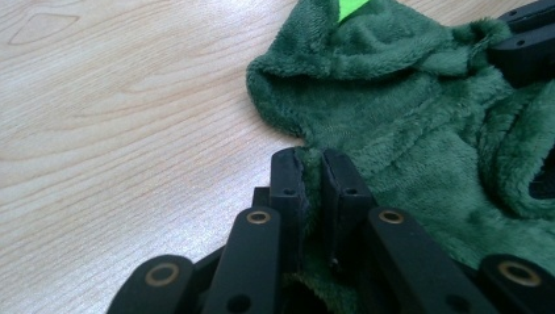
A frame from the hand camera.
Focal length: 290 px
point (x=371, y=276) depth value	6.8 centimetres
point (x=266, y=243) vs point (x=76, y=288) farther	point (x=76, y=288)
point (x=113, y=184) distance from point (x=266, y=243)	7.9 centimetres
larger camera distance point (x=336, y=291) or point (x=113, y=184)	point (x=113, y=184)
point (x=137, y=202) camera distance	10.9 centimetres
